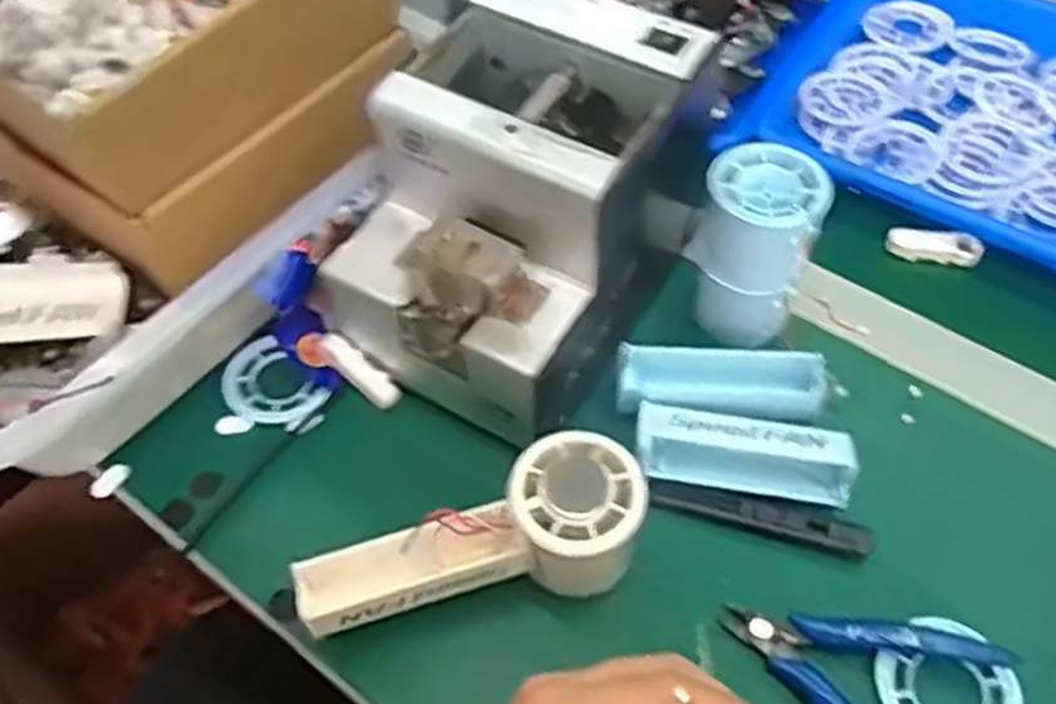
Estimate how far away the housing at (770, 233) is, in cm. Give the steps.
Endpoints: (789, 146), (711, 340)
Physical span ≈ 11.0 cm
Apparent span = √((789 - 711)² + (340 - 146)²) = 209 px
Focal length ≈ 920 px
Depth = focal length × physical span / apparent span = 920 × 11.0 / 209 = 48.4 cm
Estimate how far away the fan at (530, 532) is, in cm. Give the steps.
Endpoints: (291, 566), (648, 510)
Physical span ≈ 16.1 cm
Apparent span = √((648 - 291)² + (566 - 510)²) = 361 px
Depth = focal length × physical span / apparent span = 920 × 16.1 / 361 = 41.0 cm
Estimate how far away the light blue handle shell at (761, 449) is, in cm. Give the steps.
Endpoints: (635, 438), (858, 473)
Physical span ≈ 11.0 cm
Apparent span = √((858 - 635)² + (473 - 438)²) = 226 px
Depth = focal length × physical span / apparent span = 920 × 11.0 / 226 = 44.8 cm
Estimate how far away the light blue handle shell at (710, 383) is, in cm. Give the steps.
Endpoints: (617, 378), (829, 388)
Physical span ≈ 11.0 cm
Apparent span = √((829 - 617)² + (388 - 378)²) = 212 px
Depth = focal length × physical span / apparent span = 920 × 11.0 / 212 = 47.7 cm
